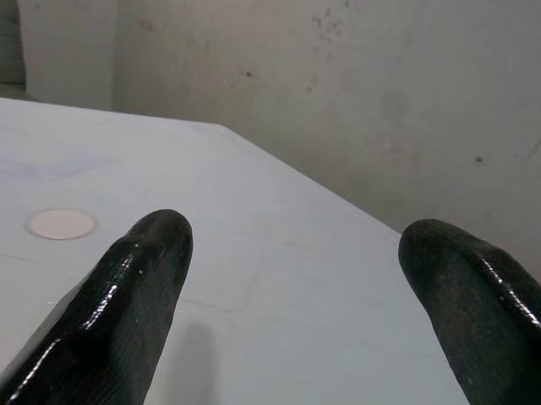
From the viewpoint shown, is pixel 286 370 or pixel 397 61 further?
pixel 397 61

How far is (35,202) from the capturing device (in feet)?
1.012

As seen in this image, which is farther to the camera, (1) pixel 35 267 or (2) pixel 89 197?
(2) pixel 89 197

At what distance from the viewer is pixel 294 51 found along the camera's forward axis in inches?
30.90

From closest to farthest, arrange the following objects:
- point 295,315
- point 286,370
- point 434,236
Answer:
point 434,236, point 286,370, point 295,315

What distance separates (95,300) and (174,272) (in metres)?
0.027

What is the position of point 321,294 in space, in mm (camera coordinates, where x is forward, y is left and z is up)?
(301, -38, -83)

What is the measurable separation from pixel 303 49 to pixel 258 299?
657 millimetres

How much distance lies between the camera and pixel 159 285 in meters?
0.075

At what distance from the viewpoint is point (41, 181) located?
34.6cm

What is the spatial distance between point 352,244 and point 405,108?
12.35 inches

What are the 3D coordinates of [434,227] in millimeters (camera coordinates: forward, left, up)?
(90, -41, -7)

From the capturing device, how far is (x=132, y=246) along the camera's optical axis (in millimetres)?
73

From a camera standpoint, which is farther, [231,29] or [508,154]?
[231,29]

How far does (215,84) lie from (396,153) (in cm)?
55.9

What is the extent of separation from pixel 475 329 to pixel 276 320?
200 mm

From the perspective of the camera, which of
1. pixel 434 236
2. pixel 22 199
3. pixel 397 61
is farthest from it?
pixel 397 61

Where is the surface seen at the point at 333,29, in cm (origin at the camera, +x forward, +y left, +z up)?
(72.7, -11.7, 36.3)

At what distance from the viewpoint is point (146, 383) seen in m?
0.074

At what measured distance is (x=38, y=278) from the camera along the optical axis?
0.232m

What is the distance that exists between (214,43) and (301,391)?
0.930 m

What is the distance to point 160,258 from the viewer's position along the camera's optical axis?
0.075 meters

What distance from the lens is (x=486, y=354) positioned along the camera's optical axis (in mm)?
69
